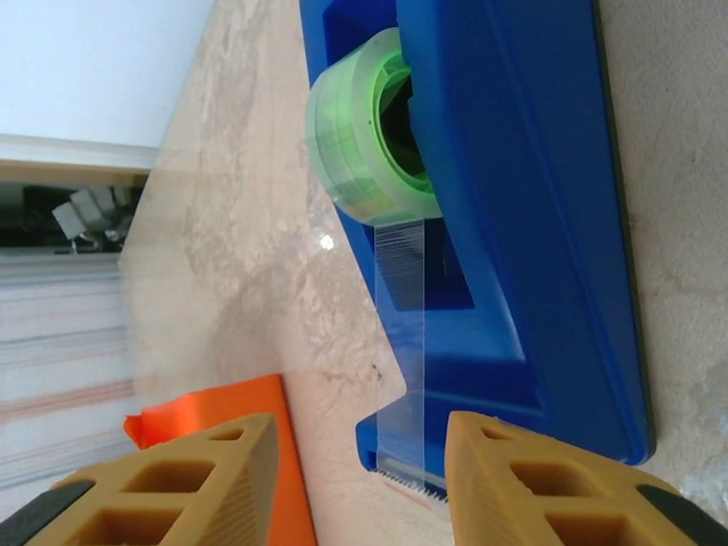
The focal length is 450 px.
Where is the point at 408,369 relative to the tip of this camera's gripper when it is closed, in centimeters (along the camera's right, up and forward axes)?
(1.3, 0.5, 3.6)

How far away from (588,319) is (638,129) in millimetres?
57

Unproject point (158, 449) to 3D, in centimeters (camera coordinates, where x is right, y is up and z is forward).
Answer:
(-3.4, -3.0, 7.4)

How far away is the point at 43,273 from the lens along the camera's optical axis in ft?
2.695

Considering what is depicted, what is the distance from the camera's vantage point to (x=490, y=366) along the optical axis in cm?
11.1

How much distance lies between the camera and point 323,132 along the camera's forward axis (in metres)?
0.102

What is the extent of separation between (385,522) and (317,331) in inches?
4.30

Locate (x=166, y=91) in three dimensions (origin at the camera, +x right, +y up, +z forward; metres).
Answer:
(-0.242, 0.222, 0.552)

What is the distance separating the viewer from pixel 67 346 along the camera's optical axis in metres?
0.810

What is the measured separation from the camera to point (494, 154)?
0.323ft

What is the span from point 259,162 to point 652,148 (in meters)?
0.256

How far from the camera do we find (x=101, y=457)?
0.788 m

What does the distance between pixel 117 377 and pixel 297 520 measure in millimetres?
693

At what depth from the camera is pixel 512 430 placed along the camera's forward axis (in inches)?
3.20

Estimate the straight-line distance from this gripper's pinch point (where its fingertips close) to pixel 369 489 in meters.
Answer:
0.169

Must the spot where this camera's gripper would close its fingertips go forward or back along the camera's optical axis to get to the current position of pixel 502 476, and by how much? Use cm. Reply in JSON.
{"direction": "back", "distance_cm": 2.8}

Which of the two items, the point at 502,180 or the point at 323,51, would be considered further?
the point at 323,51

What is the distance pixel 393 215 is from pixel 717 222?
81 millimetres

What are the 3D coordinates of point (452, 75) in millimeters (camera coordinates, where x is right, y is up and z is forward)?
(19, 41, 94)

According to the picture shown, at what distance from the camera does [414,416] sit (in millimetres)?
115

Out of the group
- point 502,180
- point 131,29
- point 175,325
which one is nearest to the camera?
point 502,180

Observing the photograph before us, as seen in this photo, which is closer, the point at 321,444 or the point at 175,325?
the point at 321,444

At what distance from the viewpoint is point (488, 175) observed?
98mm

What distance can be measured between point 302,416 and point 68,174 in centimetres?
60.4

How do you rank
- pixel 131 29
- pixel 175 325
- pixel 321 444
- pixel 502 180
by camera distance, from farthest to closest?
pixel 175 325 → pixel 131 29 → pixel 321 444 → pixel 502 180

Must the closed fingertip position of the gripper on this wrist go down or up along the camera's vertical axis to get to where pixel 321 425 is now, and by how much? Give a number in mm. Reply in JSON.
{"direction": "down", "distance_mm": 62}
